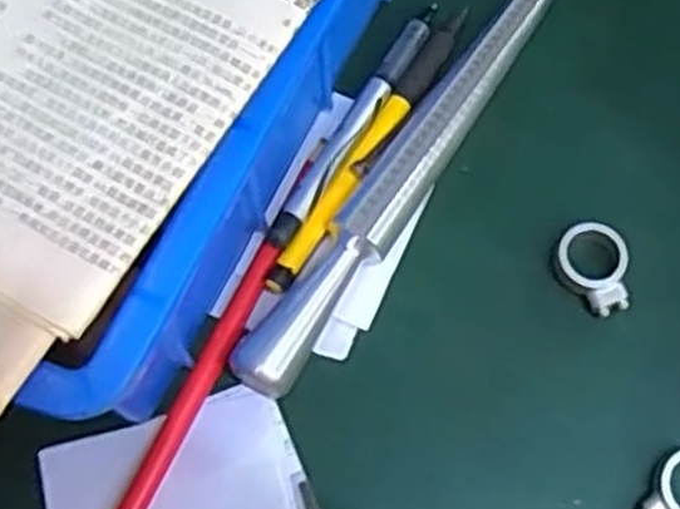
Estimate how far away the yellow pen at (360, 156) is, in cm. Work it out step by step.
Opposite edges: (464, 9), (272, 293)
True size parallel to the image plane ≈ 12.9 cm
Apparent size = sqrt((464 - 272)^2 + (293 - 9)^2) = 343 px
Focal length ≈ 940 px
Depth = focal length * true size / apparent size = 940 * 12.9 / 343 = 35.4 cm
